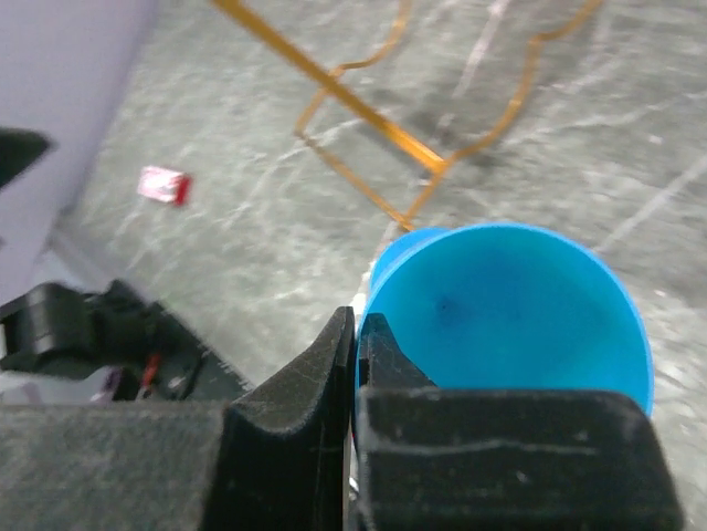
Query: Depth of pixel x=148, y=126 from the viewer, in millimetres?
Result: 650 mm
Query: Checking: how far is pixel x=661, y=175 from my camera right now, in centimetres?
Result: 31.6 cm
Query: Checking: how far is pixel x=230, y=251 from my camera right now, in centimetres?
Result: 53.2 cm
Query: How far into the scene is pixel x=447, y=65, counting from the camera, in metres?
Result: 0.418 m
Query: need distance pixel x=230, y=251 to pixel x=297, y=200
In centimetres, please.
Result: 10.2 cm
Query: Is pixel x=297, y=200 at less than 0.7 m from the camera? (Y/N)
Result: Y
